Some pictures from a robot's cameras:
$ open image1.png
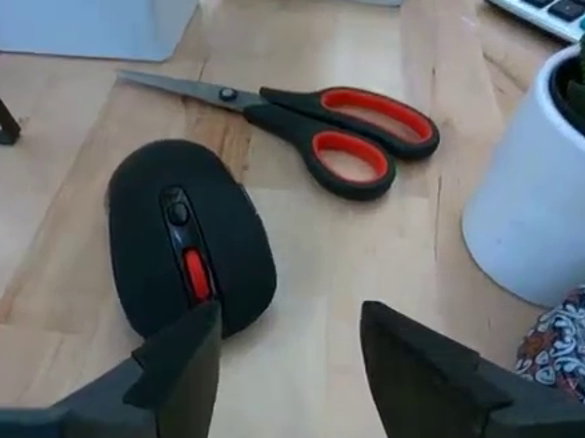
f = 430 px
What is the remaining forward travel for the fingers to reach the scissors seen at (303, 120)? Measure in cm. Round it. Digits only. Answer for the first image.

15

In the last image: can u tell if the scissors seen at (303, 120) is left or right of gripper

right

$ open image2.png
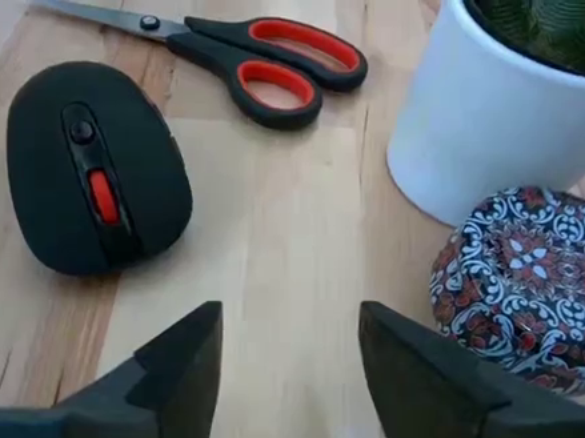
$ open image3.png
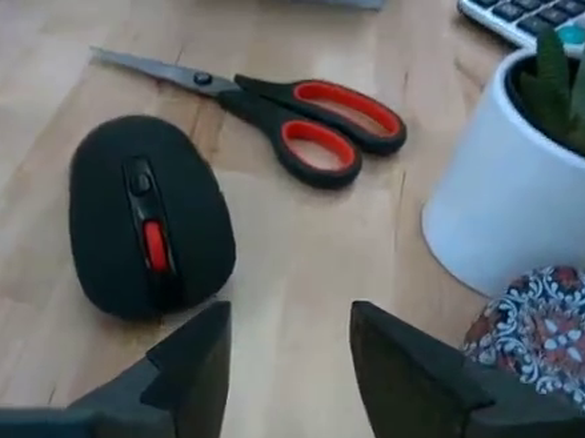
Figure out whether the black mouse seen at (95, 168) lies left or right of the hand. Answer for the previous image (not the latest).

left

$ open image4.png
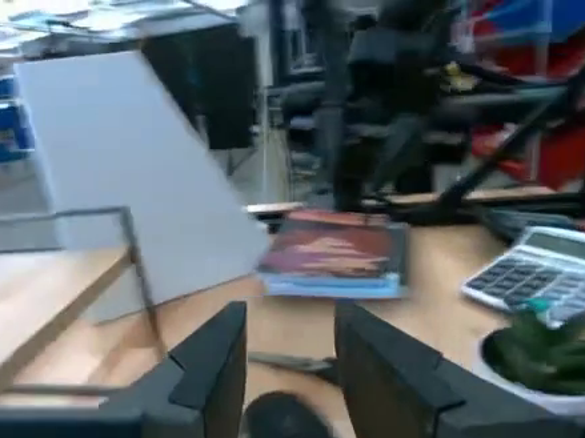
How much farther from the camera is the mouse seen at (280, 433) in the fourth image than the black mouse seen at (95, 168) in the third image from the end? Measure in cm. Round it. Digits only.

14

